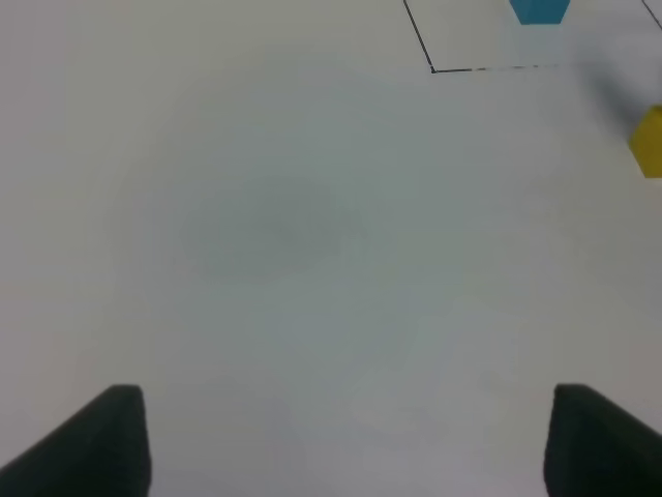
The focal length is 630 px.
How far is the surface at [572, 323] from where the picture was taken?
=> 40.1 cm.
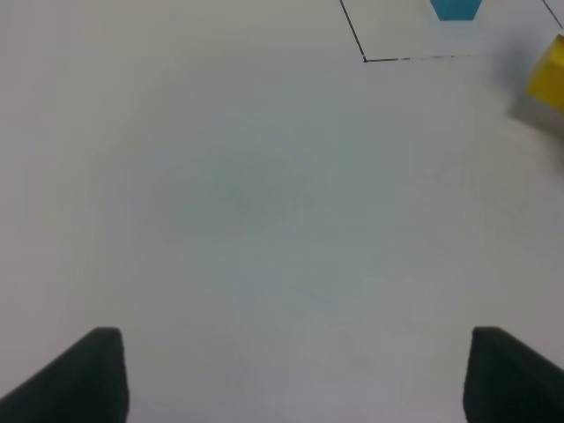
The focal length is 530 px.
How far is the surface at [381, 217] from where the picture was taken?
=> 42.4 cm.
